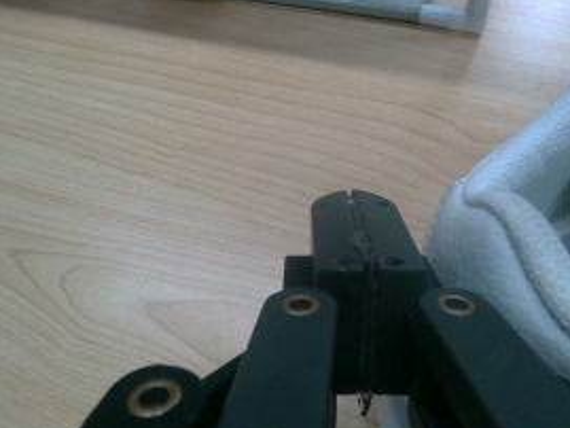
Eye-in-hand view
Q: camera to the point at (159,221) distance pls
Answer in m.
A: 0.209
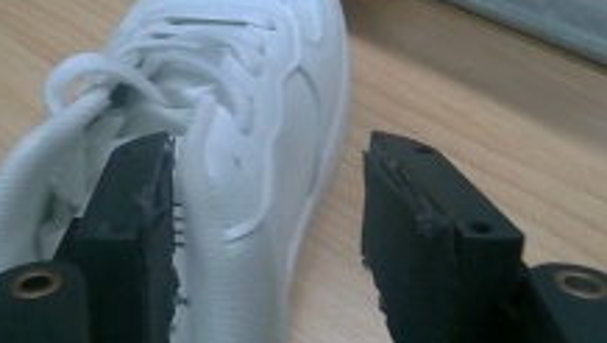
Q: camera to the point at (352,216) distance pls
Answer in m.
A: 0.241
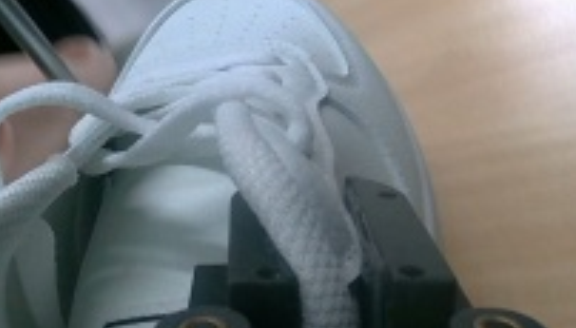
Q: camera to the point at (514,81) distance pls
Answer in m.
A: 0.277
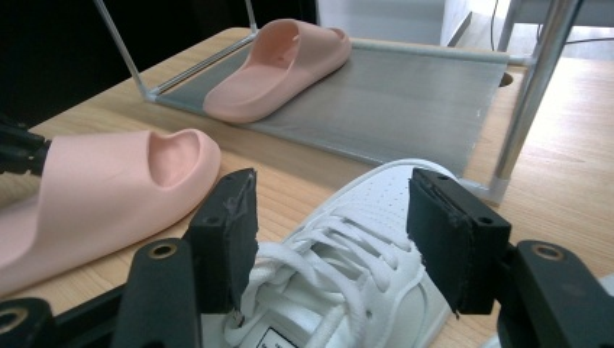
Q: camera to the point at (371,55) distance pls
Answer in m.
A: 0.478
